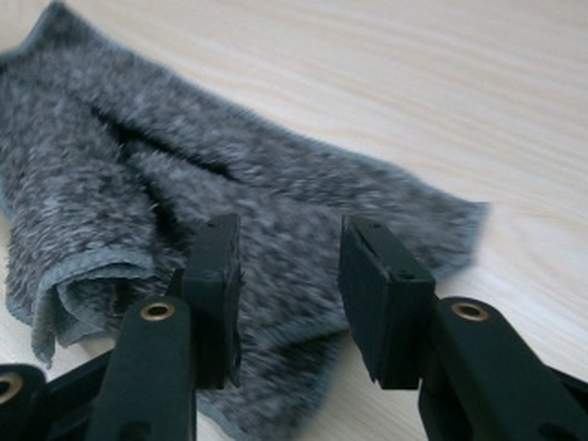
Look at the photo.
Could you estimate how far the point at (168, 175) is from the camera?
Depth: 183 mm.

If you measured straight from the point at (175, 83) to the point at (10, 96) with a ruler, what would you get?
About 84 mm.

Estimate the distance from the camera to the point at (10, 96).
The camera is 181 mm from the point at (10, 96).

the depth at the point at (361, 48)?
Approximately 248 mm.

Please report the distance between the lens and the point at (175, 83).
I'd estimate 224 mm.

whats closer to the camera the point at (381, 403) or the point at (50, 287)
That's the point at (50, 287).

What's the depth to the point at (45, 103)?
About 177 mm.

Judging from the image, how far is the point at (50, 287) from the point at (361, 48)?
It comes to 216 mm.

